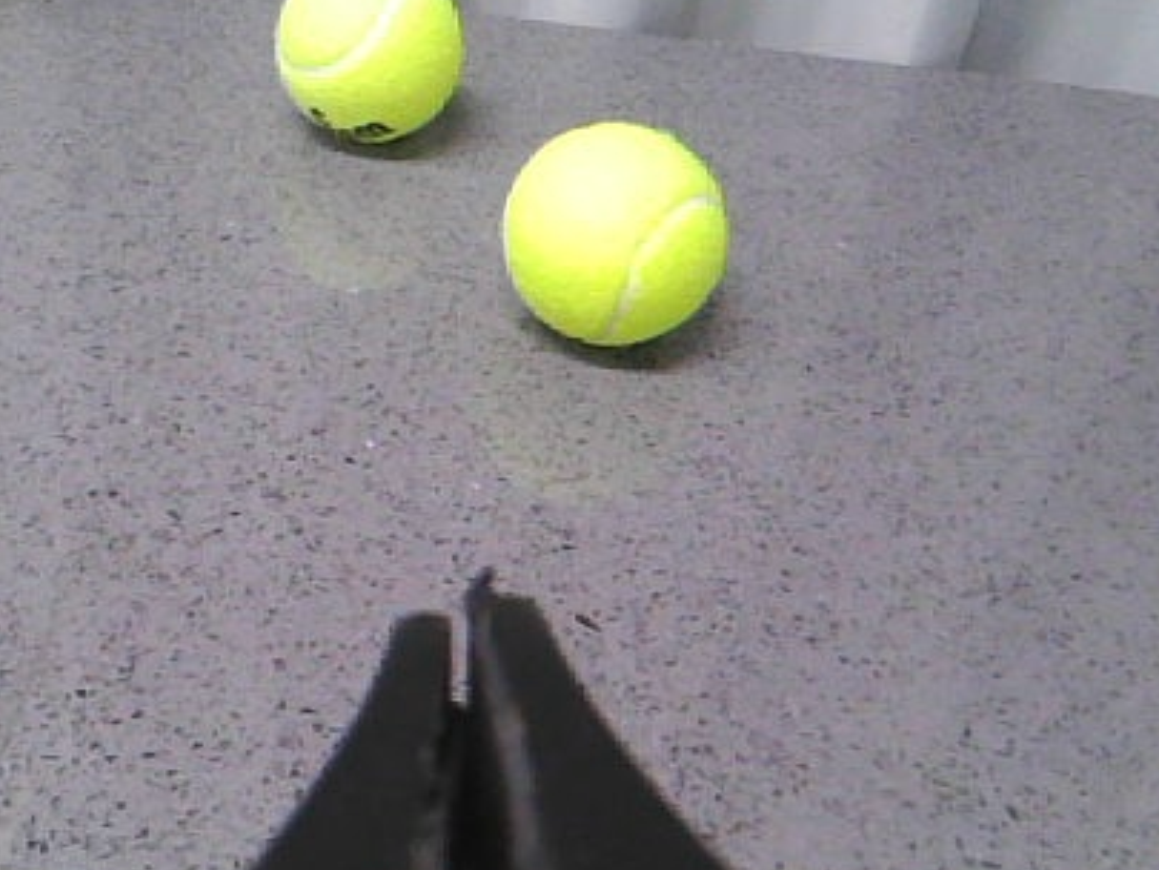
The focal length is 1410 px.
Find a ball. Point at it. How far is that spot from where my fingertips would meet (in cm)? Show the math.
Where the fingertips would meet: pixel (479, 711), depth ~ 11.7 cm
Ball: pixel (613, 233), depth ~ 39.1 cm
Ahead = object depth - fingertip depth = 39.1 - 11.7 = 27.4 cm
Right of the fingertips ~ 4.4 cm
Down from the fingertips ~ -5.7 cm
Total distance = sqrt(ahead**2 + right**2 + down**2) = sqrt(27.4**2 + 4.4**2 + (-5.7)**2) = 28.3 cm
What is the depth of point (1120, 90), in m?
0.656
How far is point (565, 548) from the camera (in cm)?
35.3
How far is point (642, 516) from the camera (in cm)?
36.6
